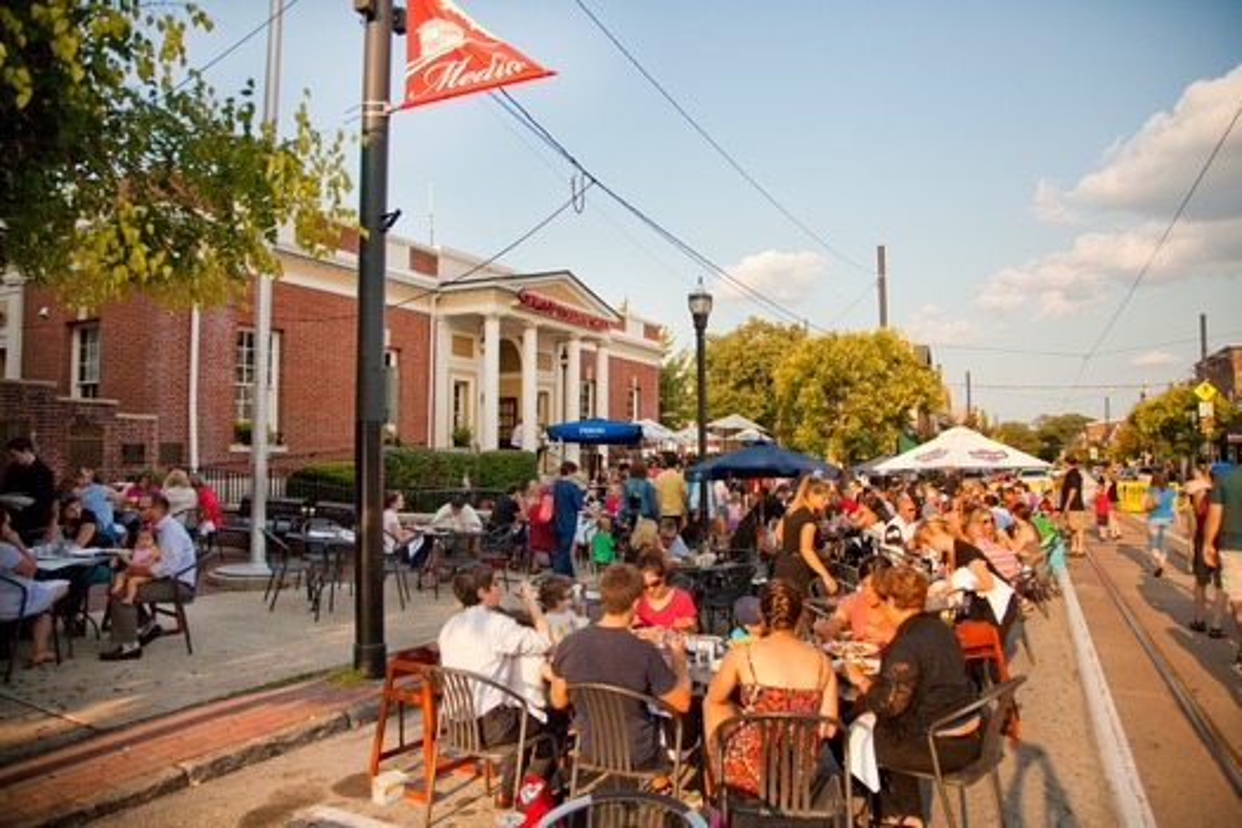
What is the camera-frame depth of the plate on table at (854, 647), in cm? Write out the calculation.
Edge pixels: (821, 647), (880, 650)
Physical span parallel to the image plane ≈ 37.0 cm
Span in the image = √((880 − 821)² + (650 − 647)²) = 59 px
Focal length ≈ 810 px
Distance = focal length × physical span / span in the image = 810 × 37.0 / 59 = 508.0 cm
